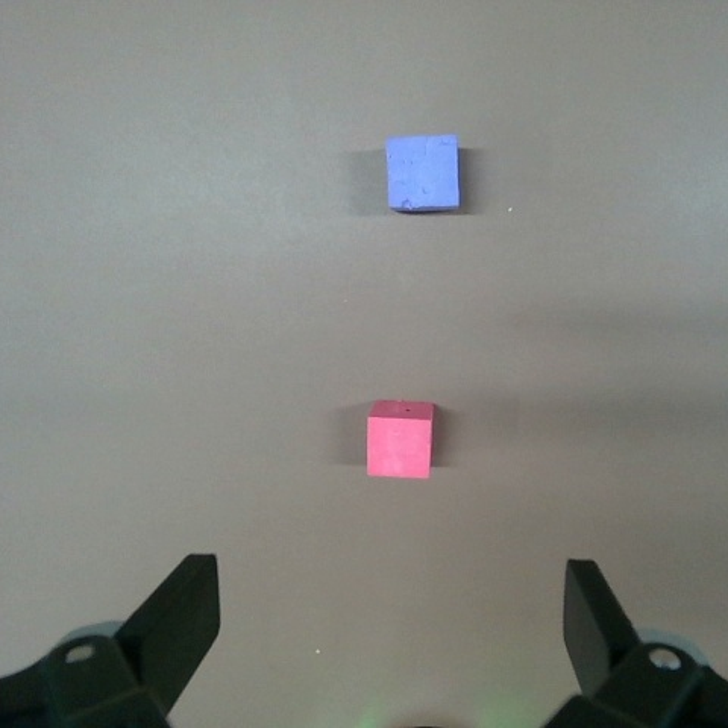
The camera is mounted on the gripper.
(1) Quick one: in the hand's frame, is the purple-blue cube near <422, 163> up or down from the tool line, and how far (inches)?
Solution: Shift 8.3 inches up.
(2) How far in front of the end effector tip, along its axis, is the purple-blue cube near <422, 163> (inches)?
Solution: Close to 14.2 inches.
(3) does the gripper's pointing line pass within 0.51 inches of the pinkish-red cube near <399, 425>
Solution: no
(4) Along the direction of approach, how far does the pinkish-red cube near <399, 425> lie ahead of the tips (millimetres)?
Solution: About 391 millimetres, forward only.
